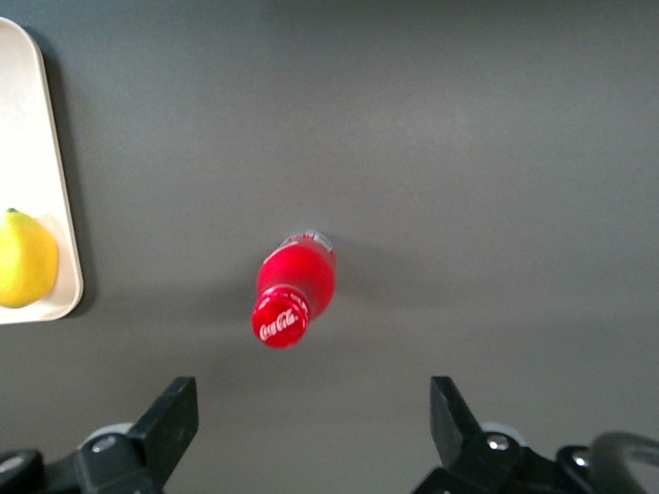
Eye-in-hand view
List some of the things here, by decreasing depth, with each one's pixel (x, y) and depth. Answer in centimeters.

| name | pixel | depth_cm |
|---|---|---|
| white tray | [32, 180] | 34.7 |
| yellow lemon | [29, 253] | 32.7 |
| red Coca-Cola bottle | [296, 283] | 21.3 |

